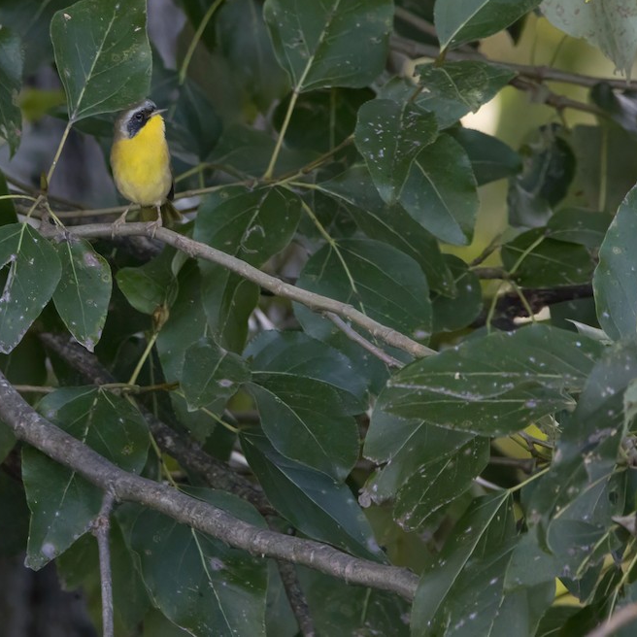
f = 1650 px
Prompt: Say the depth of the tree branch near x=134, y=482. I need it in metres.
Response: Maybe 1.056 metres.

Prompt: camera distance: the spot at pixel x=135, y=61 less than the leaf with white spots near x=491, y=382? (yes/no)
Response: no

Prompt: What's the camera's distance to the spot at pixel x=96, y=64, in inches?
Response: Close to 44.8 inches.

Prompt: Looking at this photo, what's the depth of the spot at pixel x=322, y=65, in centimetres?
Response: Close to 124.8 centimetres.

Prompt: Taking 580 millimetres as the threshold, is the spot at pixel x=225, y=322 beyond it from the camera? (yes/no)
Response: yes

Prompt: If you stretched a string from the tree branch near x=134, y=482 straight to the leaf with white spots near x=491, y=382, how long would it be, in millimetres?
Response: 284 millimetres or so.

